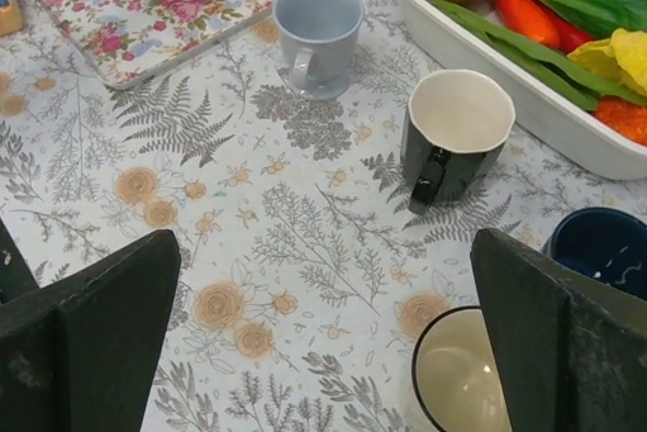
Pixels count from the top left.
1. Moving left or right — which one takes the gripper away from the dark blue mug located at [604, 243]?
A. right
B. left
B
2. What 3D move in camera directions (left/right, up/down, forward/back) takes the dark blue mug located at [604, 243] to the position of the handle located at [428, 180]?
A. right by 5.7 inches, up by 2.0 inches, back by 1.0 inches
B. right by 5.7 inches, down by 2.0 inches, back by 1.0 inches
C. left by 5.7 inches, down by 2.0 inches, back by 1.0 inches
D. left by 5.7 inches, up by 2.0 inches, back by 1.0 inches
D
